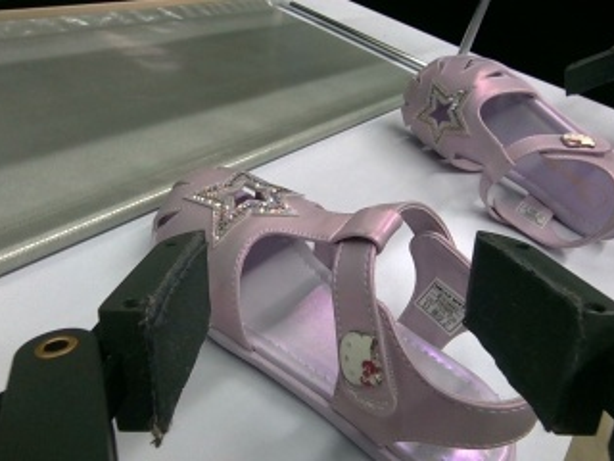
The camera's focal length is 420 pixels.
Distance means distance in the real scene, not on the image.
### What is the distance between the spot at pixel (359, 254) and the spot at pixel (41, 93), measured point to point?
Approximately 0.273 m

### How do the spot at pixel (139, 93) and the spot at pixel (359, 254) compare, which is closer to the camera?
The spot at pixel (359, 254)

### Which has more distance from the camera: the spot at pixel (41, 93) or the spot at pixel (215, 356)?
The spot at pixel (41, 93)

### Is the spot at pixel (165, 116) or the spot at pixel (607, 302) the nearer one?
The spot at pixel (607, 302)

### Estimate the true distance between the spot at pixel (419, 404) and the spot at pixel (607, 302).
Approximately 0.066 m

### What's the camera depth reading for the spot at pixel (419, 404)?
Approximately 0.121 m

